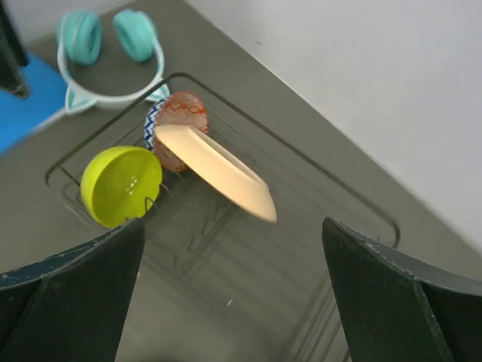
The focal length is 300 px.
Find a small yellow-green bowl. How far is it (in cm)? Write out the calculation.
Location: (123, 176)
Edges: (82, 198), (160, 169)
Span in the image = √((160 - 82)² + (198 - 169)²) = 83 px
Real span ≈ 10.8 cm
Distance from the camera = focal length × real span / span in the image = 300 × 10.8 / 83 = 39.0 cm
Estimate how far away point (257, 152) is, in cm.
55.2
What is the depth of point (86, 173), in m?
0.361
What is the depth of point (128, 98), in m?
0.517
